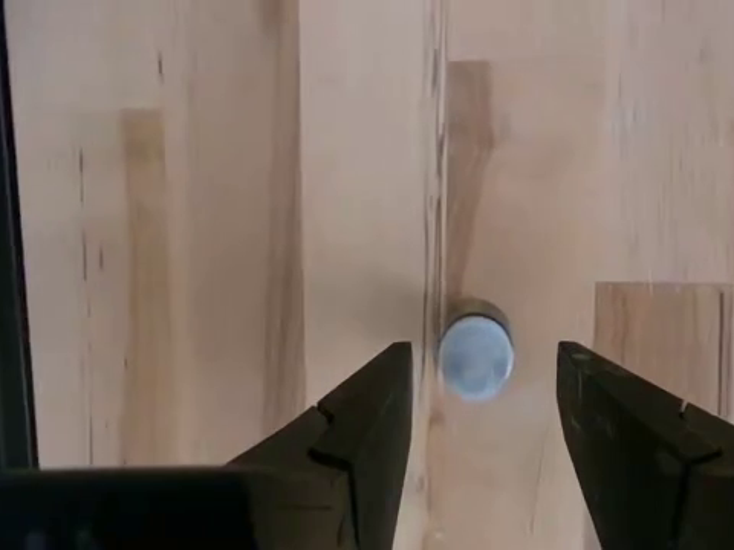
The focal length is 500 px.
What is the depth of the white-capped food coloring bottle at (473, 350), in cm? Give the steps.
Physical size ≈ 1.8 cm
Edge pixels: (439, 350), (513, 350)
Size in pixels = 513 - 439 = 74 px
Distance = focal length × physical size / size in pixels = 500 × 1.8 / 74 = 12.2 cm
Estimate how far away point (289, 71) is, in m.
0.146
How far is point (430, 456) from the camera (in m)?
0.153
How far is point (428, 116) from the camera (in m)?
0.144
